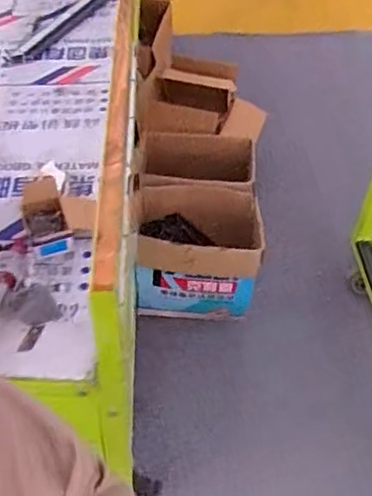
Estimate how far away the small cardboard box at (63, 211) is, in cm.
123.7
